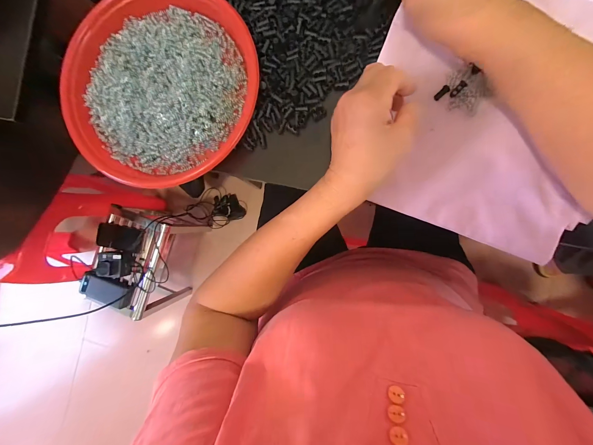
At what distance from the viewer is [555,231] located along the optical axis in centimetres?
26.3

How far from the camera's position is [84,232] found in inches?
47.72

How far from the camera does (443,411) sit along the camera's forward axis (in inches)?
7.16

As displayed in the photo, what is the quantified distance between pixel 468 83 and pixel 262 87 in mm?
228

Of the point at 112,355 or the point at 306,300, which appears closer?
the point at 306,300

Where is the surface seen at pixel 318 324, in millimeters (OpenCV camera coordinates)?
(20, 95, 237)

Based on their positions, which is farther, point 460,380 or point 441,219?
point 441,219

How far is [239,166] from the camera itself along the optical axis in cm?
30.7

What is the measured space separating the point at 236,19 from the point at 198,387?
372 millimetres

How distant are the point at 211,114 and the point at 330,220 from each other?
0.19 meters

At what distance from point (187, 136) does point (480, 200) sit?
1.109 feet

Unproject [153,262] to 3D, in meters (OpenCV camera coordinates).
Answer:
(-0.448, 0.126, 0.796)

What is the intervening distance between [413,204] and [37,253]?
3.285ft

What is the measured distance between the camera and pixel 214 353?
245mm

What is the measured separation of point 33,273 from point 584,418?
3.736ft

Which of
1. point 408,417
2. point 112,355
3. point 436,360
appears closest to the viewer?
point 408,417

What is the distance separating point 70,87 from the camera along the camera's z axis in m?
0.32

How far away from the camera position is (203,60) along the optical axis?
300 mm

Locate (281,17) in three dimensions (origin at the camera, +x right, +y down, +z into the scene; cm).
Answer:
(-1.8, -23.8, 29.6)

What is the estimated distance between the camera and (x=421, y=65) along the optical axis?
0.943ft

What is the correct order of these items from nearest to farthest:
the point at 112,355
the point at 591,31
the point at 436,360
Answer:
the point at 436,360
the point at 591,31
the point at 112,355

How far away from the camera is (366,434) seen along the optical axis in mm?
175

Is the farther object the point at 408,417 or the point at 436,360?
the point at 436,360
